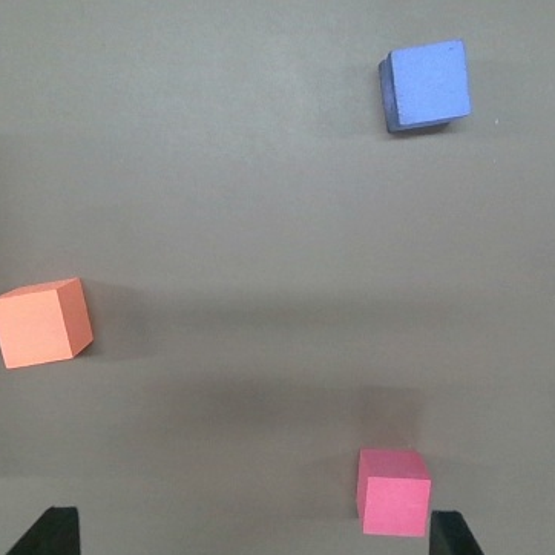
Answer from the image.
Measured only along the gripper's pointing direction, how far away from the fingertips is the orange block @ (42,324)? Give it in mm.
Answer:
I'd say 343 mm.
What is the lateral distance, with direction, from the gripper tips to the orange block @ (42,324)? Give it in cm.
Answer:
About 20.6 cm to the left, I think.
